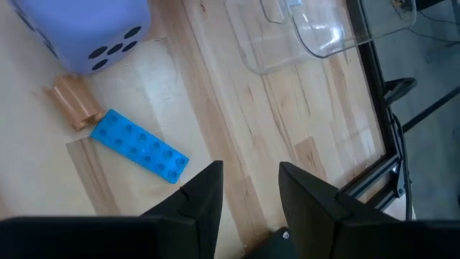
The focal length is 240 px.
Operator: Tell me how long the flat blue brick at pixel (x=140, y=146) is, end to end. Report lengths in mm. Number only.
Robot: 97
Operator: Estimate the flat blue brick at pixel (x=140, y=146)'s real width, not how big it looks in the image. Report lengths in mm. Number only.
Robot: 33
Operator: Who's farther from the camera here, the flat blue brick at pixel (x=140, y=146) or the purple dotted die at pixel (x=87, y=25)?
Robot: flat blue brick
